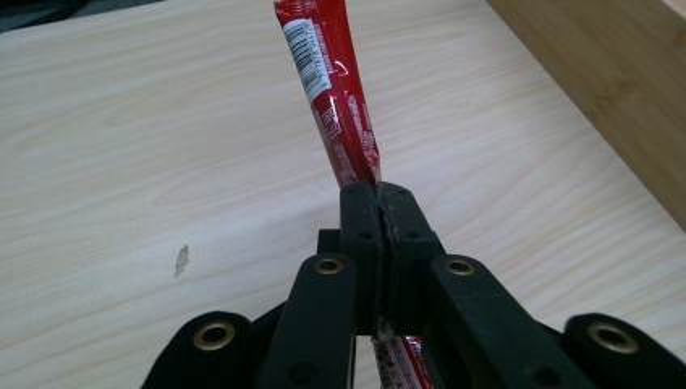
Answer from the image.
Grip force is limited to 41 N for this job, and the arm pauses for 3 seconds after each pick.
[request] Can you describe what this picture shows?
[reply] A black gripper is holding a narrow red packet above a pale wood-grain surface, with a wooden edge at the upper right.
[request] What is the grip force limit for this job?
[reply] The grip force limit is 41 N.
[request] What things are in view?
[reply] Black gripper, red packet, pale wood-grain surface, wooden edge
[request] Estimate how far from the lens the red stick packet at (335, 98) is. Answer in a sentence.
[reply] From the viewpoint of this photo, the red stick packet at (335, 98) is 11.6 cm away.
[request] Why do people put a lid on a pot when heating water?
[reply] A lid keeps the heat in, so the water boils sooner.
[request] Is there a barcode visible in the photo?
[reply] Yes, a barcode is visible.
